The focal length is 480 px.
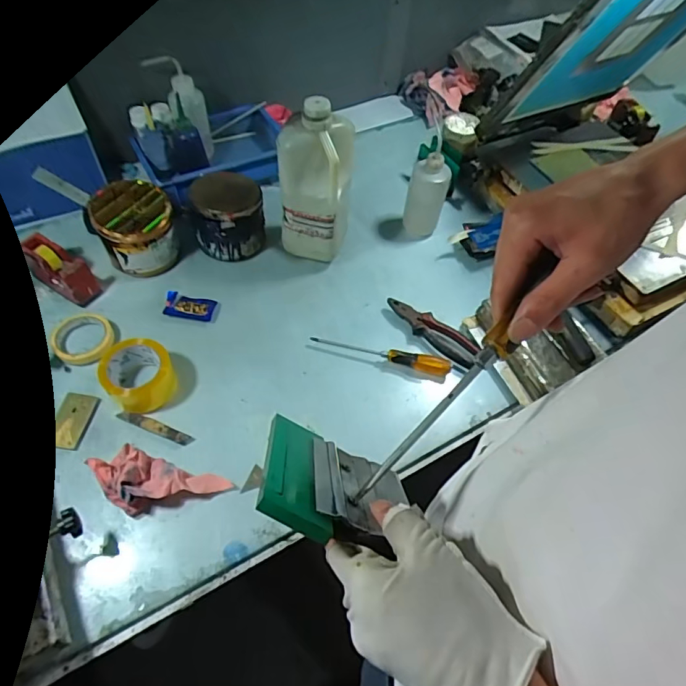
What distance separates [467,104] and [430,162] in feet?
0.927

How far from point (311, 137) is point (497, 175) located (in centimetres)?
46.5

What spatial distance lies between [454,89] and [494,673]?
137.1 centimetres

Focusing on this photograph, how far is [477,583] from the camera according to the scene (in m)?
0.276

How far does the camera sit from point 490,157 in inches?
48.53

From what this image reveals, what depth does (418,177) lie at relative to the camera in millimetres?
903

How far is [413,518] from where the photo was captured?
30.6cm

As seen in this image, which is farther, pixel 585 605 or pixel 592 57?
pixel 592 57

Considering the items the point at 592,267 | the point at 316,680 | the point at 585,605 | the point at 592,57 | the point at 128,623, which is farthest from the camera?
the point at 316,680

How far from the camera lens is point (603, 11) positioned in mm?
709

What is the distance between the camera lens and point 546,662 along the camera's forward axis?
0.256m

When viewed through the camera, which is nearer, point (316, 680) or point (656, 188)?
point (656, 188)

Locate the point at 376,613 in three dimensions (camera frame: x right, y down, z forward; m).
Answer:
(0.018, 0.149, 0.264)

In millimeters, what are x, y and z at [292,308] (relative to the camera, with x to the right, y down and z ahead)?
(-95, -65, 894)

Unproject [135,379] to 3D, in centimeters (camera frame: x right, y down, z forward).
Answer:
(-34.9, 6.1, 80.4)

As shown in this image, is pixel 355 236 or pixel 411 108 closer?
pixel 355 236

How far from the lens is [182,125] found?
98.4cm

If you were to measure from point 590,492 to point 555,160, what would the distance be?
3.246ft

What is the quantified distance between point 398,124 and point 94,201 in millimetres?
794

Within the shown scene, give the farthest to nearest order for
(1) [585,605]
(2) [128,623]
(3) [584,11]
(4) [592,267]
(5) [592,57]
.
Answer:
(5) [592,57], (3) [584,11], (2) [128,623], (4) [592,267], (1) [585,605]

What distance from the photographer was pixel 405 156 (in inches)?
45.83

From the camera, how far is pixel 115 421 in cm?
74.7

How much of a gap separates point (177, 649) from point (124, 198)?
1.066 meters
